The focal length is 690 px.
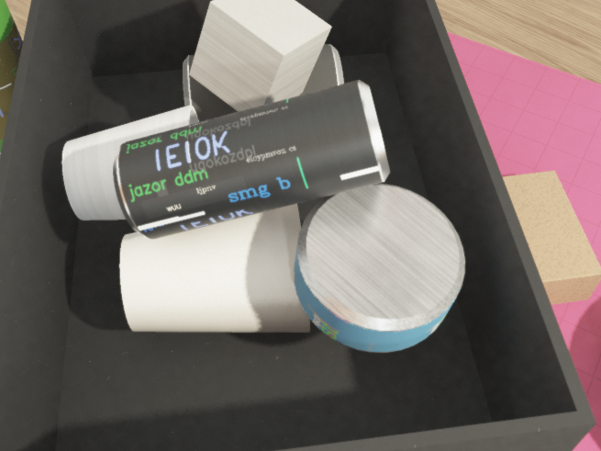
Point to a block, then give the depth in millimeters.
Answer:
[257, 46], 400 millimeters

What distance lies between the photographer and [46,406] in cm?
38.7

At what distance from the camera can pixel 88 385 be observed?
41.8 cm

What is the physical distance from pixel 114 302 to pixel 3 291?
0.373 ft

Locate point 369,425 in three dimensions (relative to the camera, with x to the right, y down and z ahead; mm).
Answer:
(40, 115, 399)

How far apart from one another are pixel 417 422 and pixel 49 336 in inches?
8.56

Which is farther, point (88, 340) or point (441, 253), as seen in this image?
point (88, 340)

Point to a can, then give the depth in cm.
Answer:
(377,267), 33.6 cm

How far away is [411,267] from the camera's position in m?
0.338

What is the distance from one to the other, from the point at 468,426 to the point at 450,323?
0.162 m

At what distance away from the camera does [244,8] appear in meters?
0.410

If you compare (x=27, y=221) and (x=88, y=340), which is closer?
(x=27, y=221)

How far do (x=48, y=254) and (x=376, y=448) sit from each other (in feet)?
0.786

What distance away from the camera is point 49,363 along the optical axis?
39.9cm

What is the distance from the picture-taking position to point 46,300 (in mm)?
404

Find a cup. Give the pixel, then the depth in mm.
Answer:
(216, 277), 379 mm

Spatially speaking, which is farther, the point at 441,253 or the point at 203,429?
the point at 203,429

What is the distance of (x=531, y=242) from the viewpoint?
436mm

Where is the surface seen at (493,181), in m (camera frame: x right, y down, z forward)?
(0.100, -0.023, 0.353)

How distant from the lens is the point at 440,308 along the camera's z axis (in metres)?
0.330
